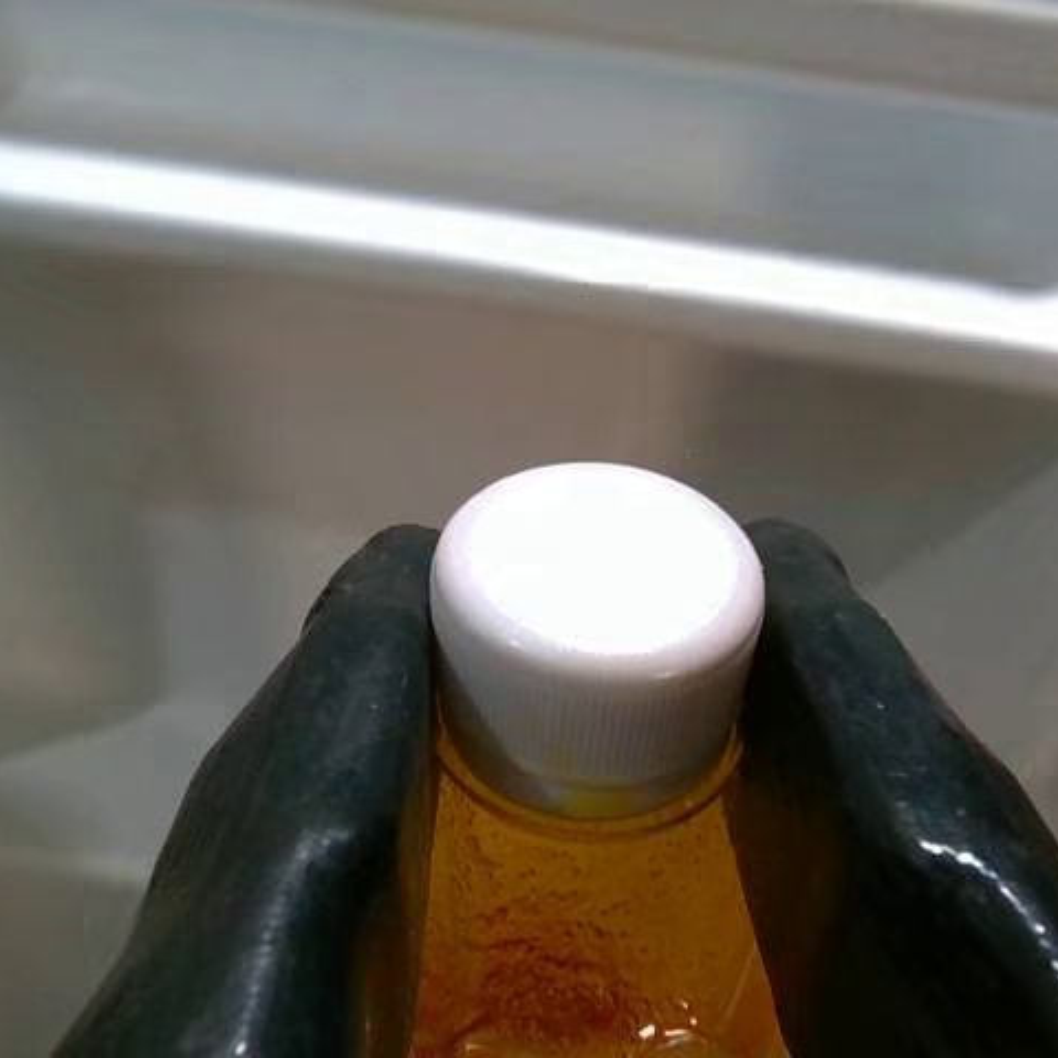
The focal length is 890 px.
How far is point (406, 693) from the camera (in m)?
0.066
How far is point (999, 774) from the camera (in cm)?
6.1
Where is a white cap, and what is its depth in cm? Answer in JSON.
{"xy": [598, 589], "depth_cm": 7.2}
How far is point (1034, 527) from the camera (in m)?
0.202
